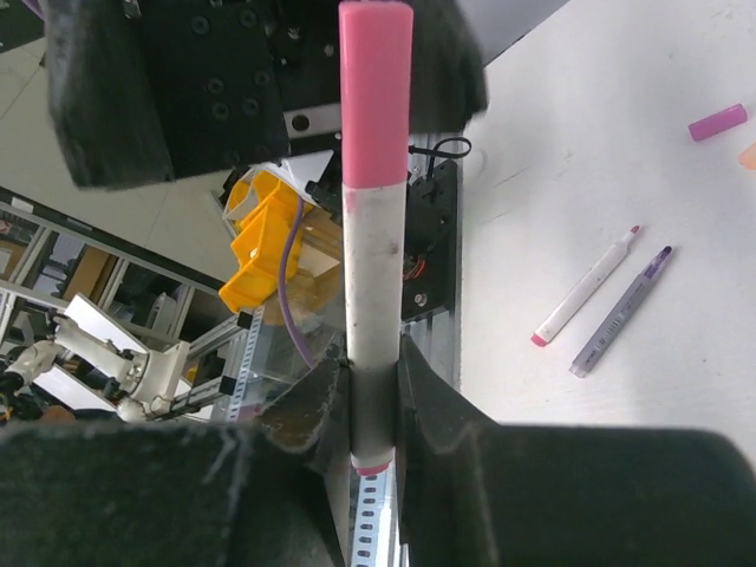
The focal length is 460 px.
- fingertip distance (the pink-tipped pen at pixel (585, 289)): 24 centimetres
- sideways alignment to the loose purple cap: 23 centimetres right
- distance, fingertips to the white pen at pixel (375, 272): 5 centimetres
